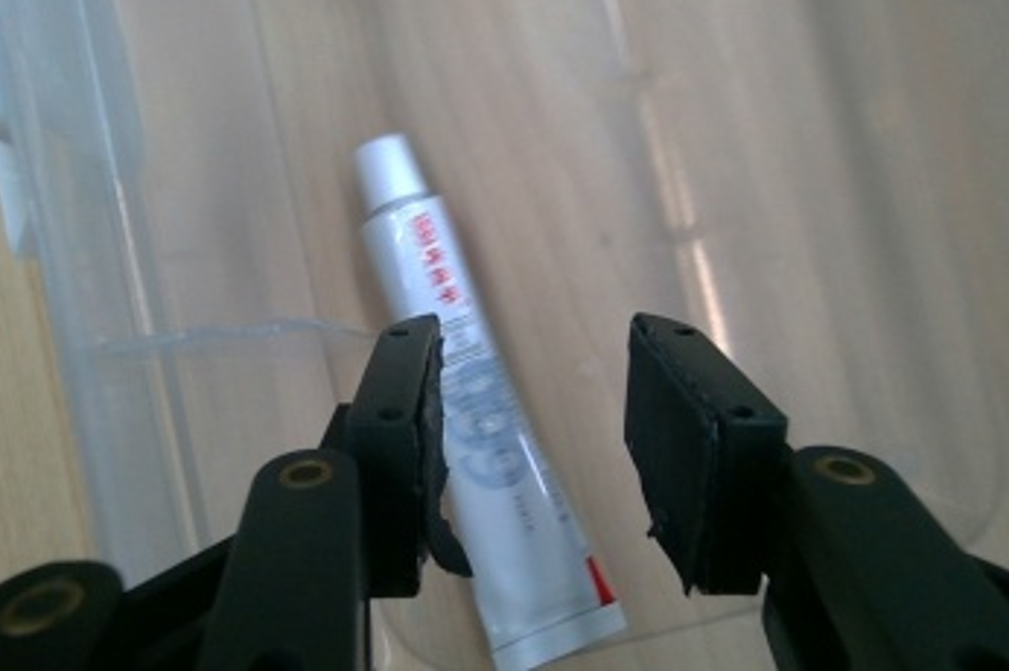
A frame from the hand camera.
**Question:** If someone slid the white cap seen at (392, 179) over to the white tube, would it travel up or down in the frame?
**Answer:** Down.

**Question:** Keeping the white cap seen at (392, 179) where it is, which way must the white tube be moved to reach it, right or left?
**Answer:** Left.

